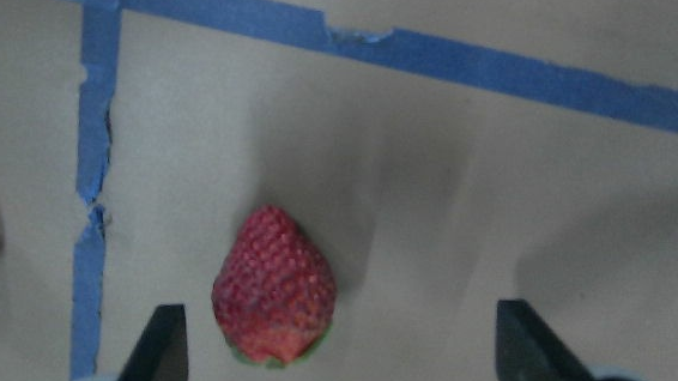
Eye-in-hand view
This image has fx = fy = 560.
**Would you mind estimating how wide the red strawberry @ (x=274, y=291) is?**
3.0 centimetres

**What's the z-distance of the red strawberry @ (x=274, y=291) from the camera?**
13.2 centimetres

